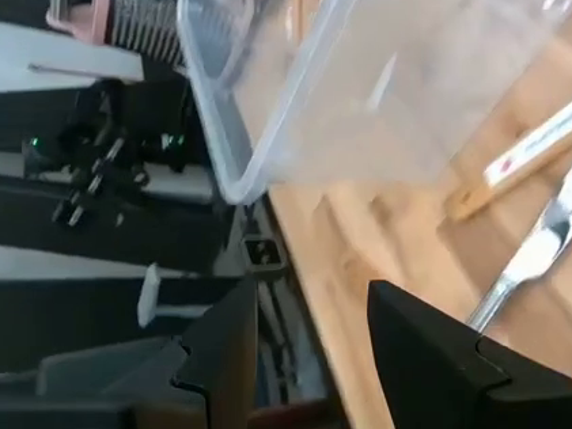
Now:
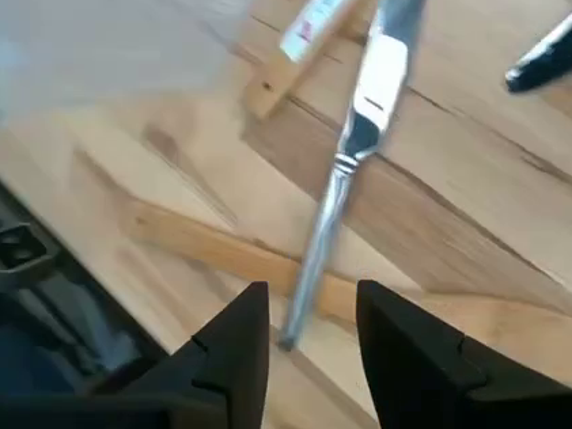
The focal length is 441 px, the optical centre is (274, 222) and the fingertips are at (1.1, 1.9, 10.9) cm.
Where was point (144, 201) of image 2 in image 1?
[356, 252]
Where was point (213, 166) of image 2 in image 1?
[411, 244]
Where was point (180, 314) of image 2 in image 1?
[354, 360]
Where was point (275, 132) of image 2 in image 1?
[462, 233]
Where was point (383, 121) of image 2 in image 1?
[554, 254]
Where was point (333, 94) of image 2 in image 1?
[517, 220]
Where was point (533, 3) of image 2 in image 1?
out of view
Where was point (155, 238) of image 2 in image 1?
[353, 283]
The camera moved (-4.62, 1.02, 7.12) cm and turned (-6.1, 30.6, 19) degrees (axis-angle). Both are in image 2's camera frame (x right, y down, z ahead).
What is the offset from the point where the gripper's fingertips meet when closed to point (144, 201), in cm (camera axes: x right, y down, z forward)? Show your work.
In image 1: (356, 252)
Lens distortion: small
Corrected for the turn = (356, 252) rotated by (6.1, -30.6, -19) degrees = (115, 216)
Shift in x = 115 - 144 = -29 px
Pixels from centre = 115 - 274 = -159 px
Depth = (focal length * move right - pixels from centre * move ahead) / shift = (441 * (-4.62) - (-159) * 7.12) / (-29) = (-2037.42 - (-1132.08)) / (-29) = -905.34 / (-29) = 31.2 cm
Right of the camera = (x - centre x) * depth / focal length = (144 - 274) * 31.2 / 441 = -9.2 cm
Down from the camera = (y - centre y) * depth / focal length = (201 - 222) * 31.2 / 441 = -1.5 cm
Offset = (right, down, depth) - fingertips = (-9.2, -1.5, 31.2) - (1.1, 1.9, 10.9) = (-10.3, -3.4, 20.3) cm
Between the fingers? no
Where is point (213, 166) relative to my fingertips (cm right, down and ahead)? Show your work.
In image 1: (411, 244)
Lens distortion: small
Corrected for the turn = (411, 244) rotated by (6.1, -30.6, -19) degrees = (165, 191)
Shift in x = 165 - 213 = -48 px
Pixels from centre = 165 - 274 = -109 px
Depth = (focal length * move right - pixels from centre * move ahead) / shift = (441 * (-4.62) - (-109) * 7.12) / (-48) = (-2037.42 - (-776.08)) / (-48) = -1261.34 / (-48) = 26.3 cm
Right of the camera = (x - centre x) * depth / focal length = (213 - 274) * 26.3 / 441 = -3.6 cm
Down from the camera = (y - centre y) * depth / focal length = (166 - 222) * 26.3 / 441 = -3.3 cm
Offset = (right, down, depth) - fingertips = (-3.6, -3.3, 26.3) - (1.1, 1.9, 10.9) = (-4.7, -5.2, 15.4) cm
Between the fingers? no
